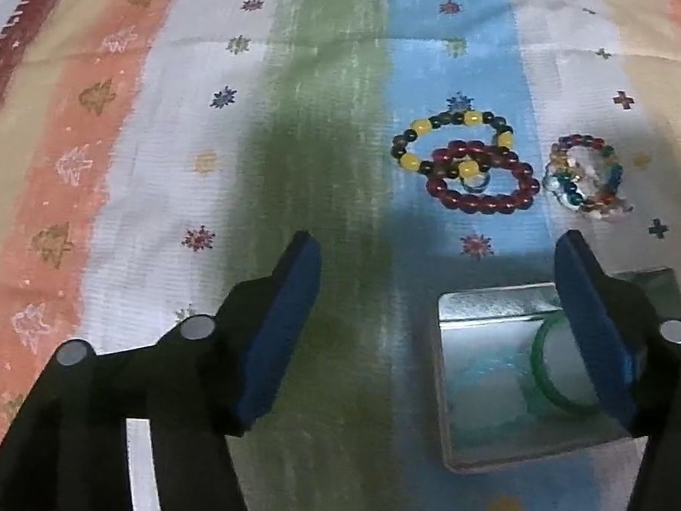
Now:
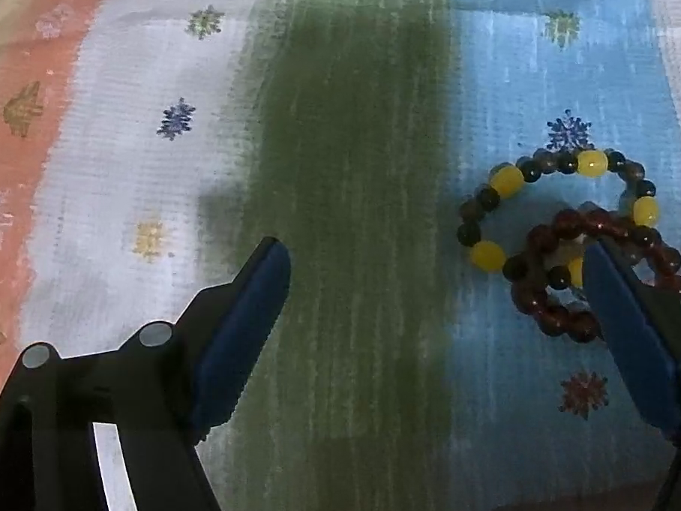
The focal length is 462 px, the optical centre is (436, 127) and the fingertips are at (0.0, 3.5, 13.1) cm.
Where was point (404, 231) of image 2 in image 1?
[361, 154]
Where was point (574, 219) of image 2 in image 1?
[462, 146]
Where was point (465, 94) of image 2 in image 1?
[396, 83]
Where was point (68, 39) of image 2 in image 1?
[134, 52]
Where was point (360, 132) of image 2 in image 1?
[336, 103]
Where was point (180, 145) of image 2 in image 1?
[227, 112]
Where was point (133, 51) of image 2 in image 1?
[187, 60]
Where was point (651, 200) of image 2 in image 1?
[509, 135]
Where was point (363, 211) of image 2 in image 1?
[337, 144]
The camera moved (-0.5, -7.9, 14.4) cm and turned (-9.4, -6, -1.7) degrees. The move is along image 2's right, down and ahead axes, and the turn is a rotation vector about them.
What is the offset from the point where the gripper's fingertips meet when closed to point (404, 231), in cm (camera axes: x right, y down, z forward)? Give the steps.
In image 1: (361, 154)
Lens distortion: small
Corrected for the turn = (361, 154) rotated by (9.4, 6, 1.7) degrees = (410, 77)
Parallax in y = 77 - 231 = -154 px
Pixels from centre = 77 - 127 = -50 px
Depth = (focal length × move down - pixels from centre × move ahead) / parallax = (462 × (-7.9) - (-50) × 14.4) / (-154) = (-3649.8 - (-720)) / (-154) = -2929.8 / (-154) = 19.0 cm
Right of the camera = (x - centre x) × depth / focal length = (404 - 436) × 19.0 / 462 = -1.3 cm
Down from the camera = (y - centre y) × depth / focal length = (231 - 127) × 19.0 / 462 = 4.3 cm
From the fingertips = (right, down, depth) - fingertips = (-1.3, 4.3, 19.0) - (0.0, 3.5, 13.1) = (-1.3, 0.8, 5.9) cm
If I closed now, would that point be between the fingertips? no
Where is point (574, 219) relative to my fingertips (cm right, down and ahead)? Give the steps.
In image 1: (462, 146)
Lens distortion: small
Corrected for the turn = (462, 146) rotated by (9.4, 6, 1.7) degrees = (512, 71)
Parallax in y = 71 - 219 = -148 px
Pixels from centre = 71 - 127 = -56 px
Depth = (focal length × move down - pixels from centre × move ahead) / parallax = (462 × (-7.9) - (-56) × 14.4) / (-148) = (-3649.8 - (-806.4)) / (-148) = -2843.4 / (-148) = 19.2 cm
Right of the camera ≈ 6.0 cm
Down from the camera ≈ 4.0 cm
From the fingertips = (right, down, depth) - fingertips = (6.0, 4.0, 19.2) - (0.0, 3.5, 13.1) = (6.0, 0.5, 6.1) cm
If I closed now, would that point be between the fingertips? no
